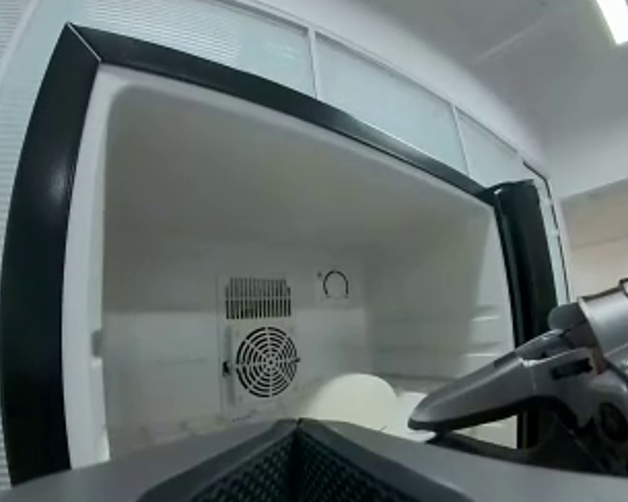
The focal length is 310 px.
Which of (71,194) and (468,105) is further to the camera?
(468,105)

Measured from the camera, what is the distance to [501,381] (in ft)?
0.46

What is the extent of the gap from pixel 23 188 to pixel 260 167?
12.6 centimetres

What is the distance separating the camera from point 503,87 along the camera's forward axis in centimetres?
253.0

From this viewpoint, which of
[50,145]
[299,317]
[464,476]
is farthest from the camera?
[299,317]

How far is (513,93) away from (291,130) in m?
3.43

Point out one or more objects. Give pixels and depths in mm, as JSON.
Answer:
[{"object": "fan grille", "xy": [264, 361], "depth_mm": 320}]

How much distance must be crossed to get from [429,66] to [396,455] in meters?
2.32

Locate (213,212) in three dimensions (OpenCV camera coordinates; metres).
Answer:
(-0.079, -0.031, 0.236)

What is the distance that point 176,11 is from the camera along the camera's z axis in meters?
0.93

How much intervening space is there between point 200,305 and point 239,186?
6.11 inches

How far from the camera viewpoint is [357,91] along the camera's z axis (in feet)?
4.41

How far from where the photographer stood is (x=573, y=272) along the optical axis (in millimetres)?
2936

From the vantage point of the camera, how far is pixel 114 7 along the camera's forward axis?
0.80 m

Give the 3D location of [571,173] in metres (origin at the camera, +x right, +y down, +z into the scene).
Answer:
(2.791, -0.869, 2.834)

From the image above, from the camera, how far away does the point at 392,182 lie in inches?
8.91

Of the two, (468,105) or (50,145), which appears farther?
(468,105)

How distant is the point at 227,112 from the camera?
136 mm
